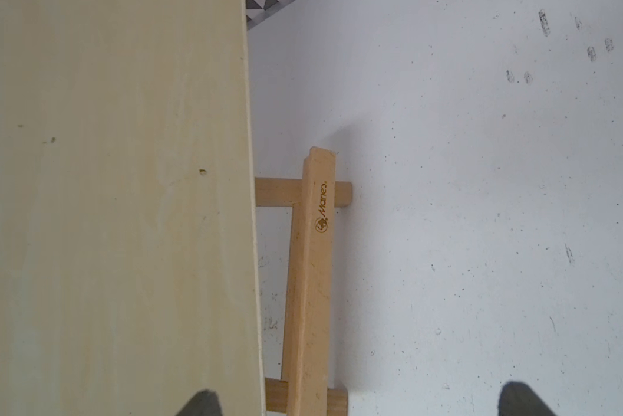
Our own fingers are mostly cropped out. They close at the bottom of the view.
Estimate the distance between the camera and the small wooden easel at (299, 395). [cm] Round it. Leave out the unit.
26
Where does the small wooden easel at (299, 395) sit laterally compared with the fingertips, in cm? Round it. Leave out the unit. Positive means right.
-2
